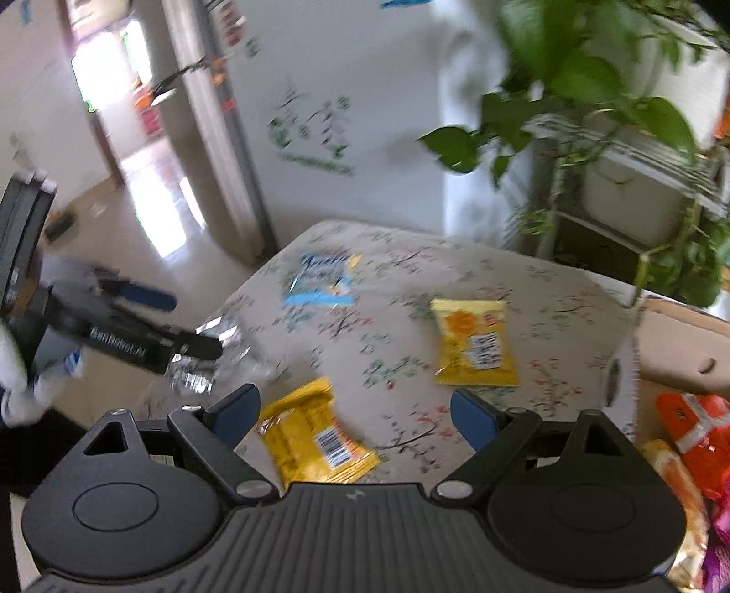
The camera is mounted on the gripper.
**Question:** Which one is closer to the lens, the spot at pixel (528, 119) or the spot at pixel (146, 144), in this image?
(A) the spot at pixel (528, 119)
(B) the spot at pixel (146, 144)
**Answer:** A

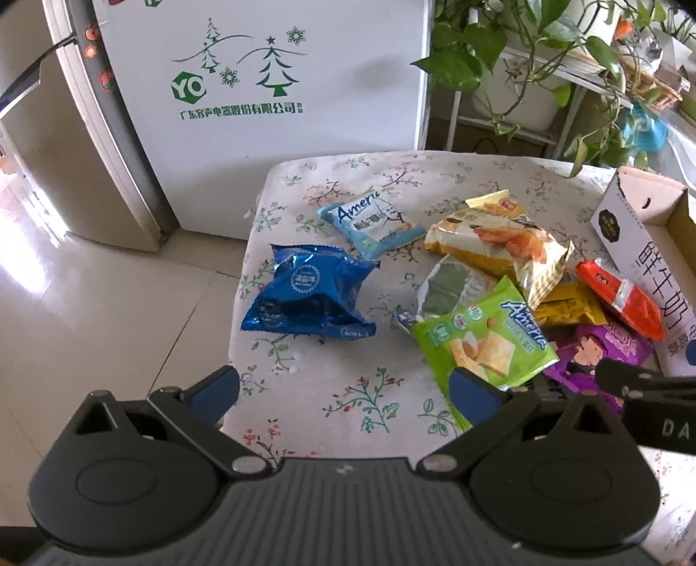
**Question:** Which one is closer to the lens, the spot at pixel (221, 179) or the spot at pixel (292, 116), in this image?
(A) the spot at pixel (292, 116)
(B) the spot at pixel (221, 179)
**Answer:** A

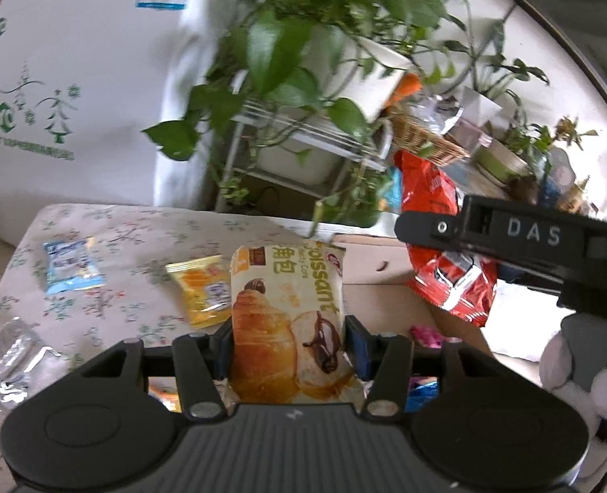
**Question:** Which one is closer to the lens, the spot at pixel (242, 85) or the spot at pixel (437, 337), in this image?
(A) the spot at pixel (242, 85)
(B) the spot at pixel (437, 337)
**Answer:** B

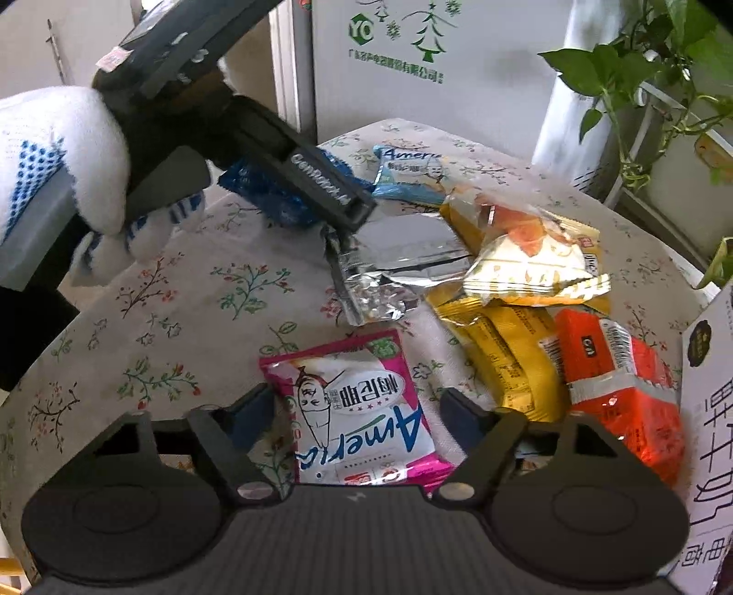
**Question:** Which one is closer to the lens, the spot at pixel (248, 333) or the spot at pixel (140, 151), in this image?
(A) the spot at pixel (248, 333)
(B) the spot at pixel (140, 151)
**Answer:** B

